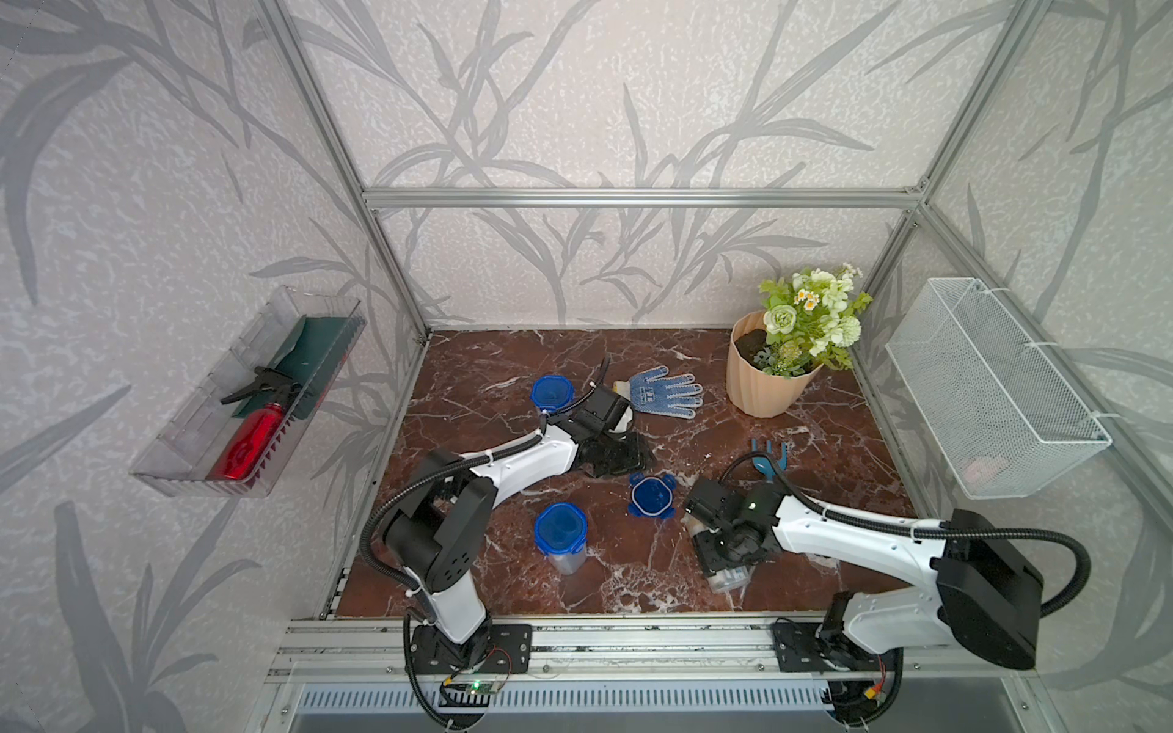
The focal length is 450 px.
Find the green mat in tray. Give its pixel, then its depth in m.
(316, 346), 0.775 m
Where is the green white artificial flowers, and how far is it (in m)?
(811, 318), 0.873 m
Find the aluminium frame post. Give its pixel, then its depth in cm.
(347, 164), 88.7 cm
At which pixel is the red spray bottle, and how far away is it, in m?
(247, 443), 0.597 m
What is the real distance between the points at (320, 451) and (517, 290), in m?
0.572
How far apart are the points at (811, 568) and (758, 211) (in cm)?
75.2
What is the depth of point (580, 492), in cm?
93.8
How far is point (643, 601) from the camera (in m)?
0.801
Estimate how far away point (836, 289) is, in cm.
85.5
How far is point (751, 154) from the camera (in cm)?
91.9
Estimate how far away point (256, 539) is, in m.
0.715
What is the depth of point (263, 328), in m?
0.721
